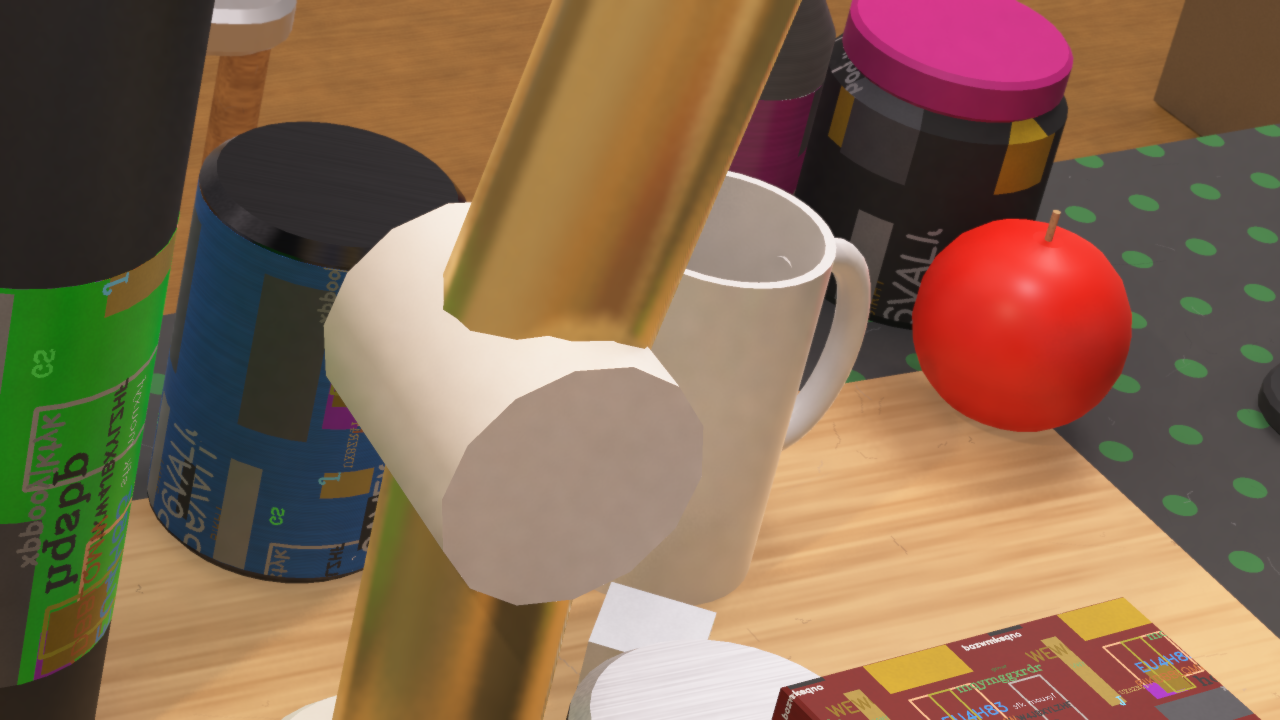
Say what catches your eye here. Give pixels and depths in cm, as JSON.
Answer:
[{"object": "jar", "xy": [932, 133], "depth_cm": 117.1}]

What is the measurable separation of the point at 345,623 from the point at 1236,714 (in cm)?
31.9

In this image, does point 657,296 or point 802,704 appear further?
point 657,296

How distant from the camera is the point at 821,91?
3.829 feet

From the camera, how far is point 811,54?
1.145 meters

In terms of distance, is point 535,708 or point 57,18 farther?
point 535,708

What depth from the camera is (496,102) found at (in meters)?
3.036

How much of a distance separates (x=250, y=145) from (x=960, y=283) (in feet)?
0.829

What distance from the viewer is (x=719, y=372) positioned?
100.7 cm

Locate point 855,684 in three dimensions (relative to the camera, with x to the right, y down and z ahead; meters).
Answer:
(0.044, 0.066, 0.746)

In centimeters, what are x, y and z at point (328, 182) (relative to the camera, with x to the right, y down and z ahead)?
(-8.4, -4.8, 99.0)

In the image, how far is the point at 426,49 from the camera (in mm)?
3090

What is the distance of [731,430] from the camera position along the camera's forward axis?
101.9 centimetres

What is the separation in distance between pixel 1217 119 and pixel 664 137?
2505mm

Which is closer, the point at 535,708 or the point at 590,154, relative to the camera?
the point at 590,154

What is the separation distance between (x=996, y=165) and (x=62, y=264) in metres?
0.430

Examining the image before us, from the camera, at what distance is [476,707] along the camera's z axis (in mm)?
858

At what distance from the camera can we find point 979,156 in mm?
1175
